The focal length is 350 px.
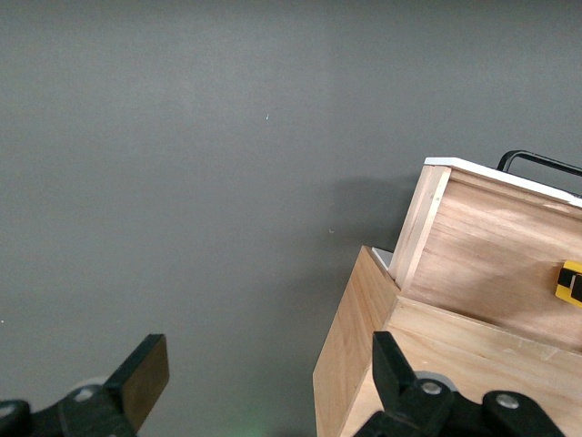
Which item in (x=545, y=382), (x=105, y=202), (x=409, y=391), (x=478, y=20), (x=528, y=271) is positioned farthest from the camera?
(x=105, y=202)

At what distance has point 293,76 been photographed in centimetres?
52.5

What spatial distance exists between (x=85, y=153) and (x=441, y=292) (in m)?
0.566

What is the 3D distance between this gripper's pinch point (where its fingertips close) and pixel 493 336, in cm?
32.2

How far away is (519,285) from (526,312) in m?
0.040

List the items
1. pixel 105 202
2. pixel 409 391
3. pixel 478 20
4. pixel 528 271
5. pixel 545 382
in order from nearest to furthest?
pixel 409 391 < pixel 545 382 < pixel 528 271 < pixel 478 20 < pixel 105 202

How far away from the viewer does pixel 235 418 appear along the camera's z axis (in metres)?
0.664

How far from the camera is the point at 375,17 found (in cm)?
50.6

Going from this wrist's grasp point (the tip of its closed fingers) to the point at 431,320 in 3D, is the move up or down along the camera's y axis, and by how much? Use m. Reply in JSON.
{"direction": "down", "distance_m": 0.044}

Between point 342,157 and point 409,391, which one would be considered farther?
point 342,157

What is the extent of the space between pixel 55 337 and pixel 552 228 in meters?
0.800

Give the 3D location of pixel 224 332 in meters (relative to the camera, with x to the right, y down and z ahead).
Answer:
(-0.123, 0.195, 0.623)

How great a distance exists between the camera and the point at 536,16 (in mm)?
503

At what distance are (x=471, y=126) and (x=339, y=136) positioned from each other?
20.4 centimetres

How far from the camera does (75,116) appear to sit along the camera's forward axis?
0.540 m

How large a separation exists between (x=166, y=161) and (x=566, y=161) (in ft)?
2.068

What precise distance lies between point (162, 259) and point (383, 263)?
14.19 inches

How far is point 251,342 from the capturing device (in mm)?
626

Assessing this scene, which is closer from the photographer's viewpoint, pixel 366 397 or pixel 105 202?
pixel 366 397

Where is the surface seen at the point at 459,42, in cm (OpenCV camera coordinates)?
(24.3, -26.4, 51.2)

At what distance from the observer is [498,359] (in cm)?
38.8

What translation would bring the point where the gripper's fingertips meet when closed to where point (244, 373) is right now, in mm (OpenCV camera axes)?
(-80, 214, 477)

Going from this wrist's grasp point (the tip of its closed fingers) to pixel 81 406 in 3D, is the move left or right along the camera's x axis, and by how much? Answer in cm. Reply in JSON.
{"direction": "left", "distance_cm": 5.1}

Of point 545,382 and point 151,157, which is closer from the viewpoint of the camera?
point 545,382

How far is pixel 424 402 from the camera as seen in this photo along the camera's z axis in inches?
3.91

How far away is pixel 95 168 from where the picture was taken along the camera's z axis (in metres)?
0.558

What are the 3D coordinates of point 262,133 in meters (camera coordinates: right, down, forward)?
(-0.049, -0.137, 0.544)
